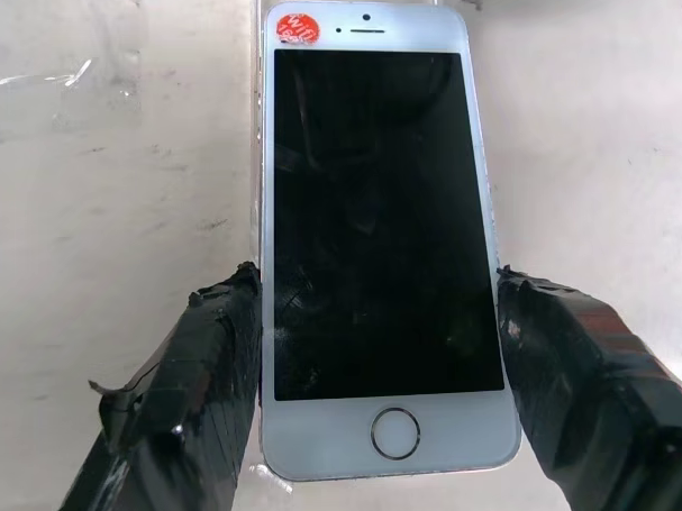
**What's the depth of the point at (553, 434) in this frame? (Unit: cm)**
7.3 centimetres

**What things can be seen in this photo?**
A white smartphone with a round red sticker, two black gripper fingers and a pale surface are in view.

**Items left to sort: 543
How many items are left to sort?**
There are 543 items left to sort.

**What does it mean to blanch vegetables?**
Blanching means boiling vegetables briefly and then cooling them quickly in ice water.

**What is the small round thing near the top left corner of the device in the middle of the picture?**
It is a red sticker with white lettering.

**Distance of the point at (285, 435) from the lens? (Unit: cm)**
9.0 centimetres

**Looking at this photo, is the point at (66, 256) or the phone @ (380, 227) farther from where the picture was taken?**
the point at (66, 256)

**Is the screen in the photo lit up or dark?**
The screen is dark.

